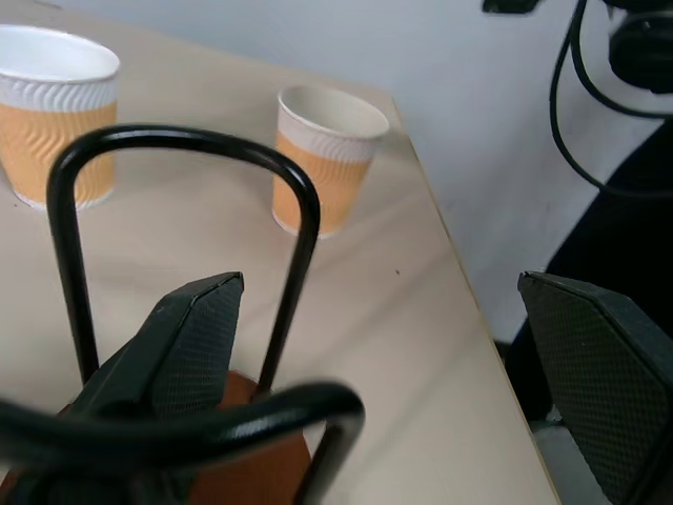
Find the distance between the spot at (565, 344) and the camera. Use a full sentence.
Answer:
The spot at (565, 344) has a depth from the camera of 8.5 centimeters.
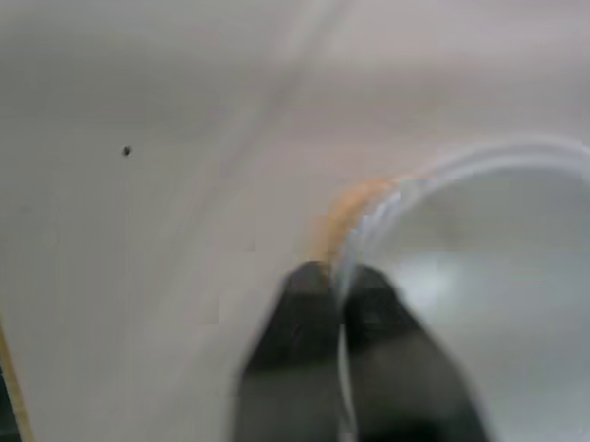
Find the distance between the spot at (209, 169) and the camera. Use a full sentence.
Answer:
The spot at (209, 169) has a depth from the camera of 16.4 centimeters.
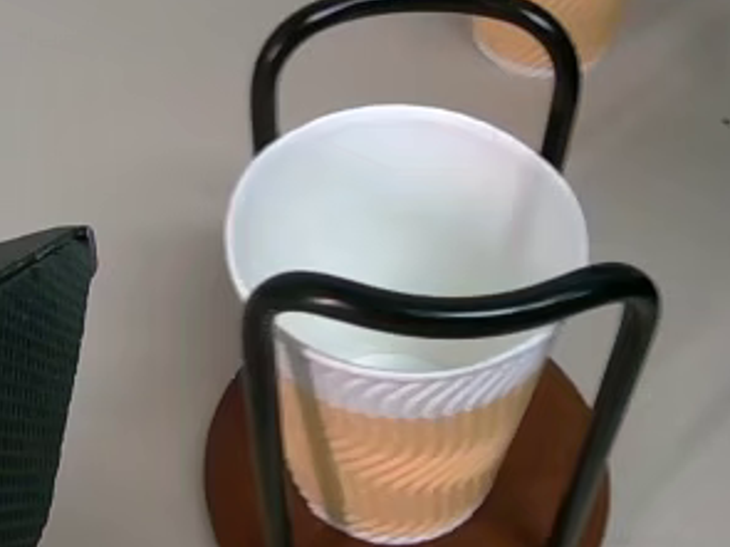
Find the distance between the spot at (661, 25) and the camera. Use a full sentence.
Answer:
The spot at (661, 25) has a depth from the camera of 39.2 centimeters.
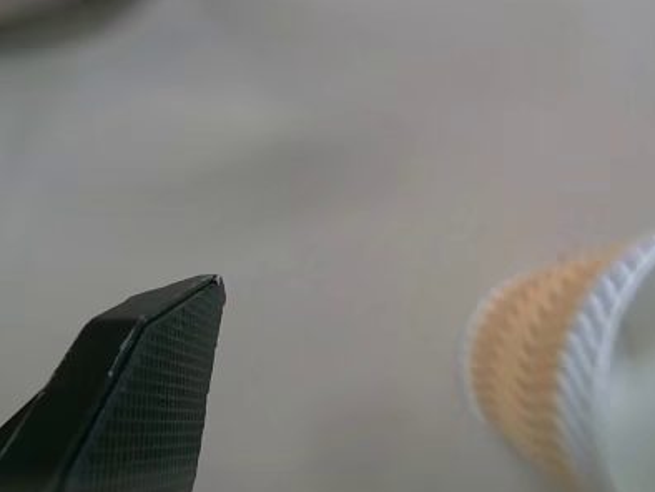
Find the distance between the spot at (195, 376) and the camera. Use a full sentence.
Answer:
The spot at (195, 376) has a depth from the camera of 9.4 centimeters.
